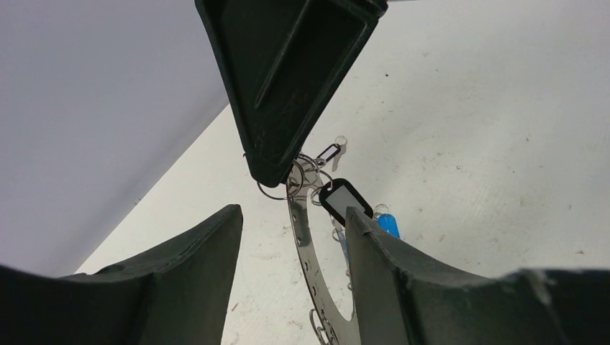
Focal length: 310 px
If this photo were flipped upside down, would the silver key seen at column 342, row 140 appear below the black-tagged key seen at column 339, row 195? Answer in JSON. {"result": "yes"}
If this image is rotated 90 degrees clockwise, would the silver key seen at column 342, row 140 end up above or below the gripper? Answer in JSON. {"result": "below"}
First claim: the silver key seen at column 342, row 140 is nearer the camera than the black-tagged key seen at column 339, row 195. Second claim: the black-tagged key seen at column 339, row 195 is nearer the camera than the silver key seen at column 342, row 140. Which is true, the second claim or the first claim? Answer in JSON. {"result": "the second claim"}
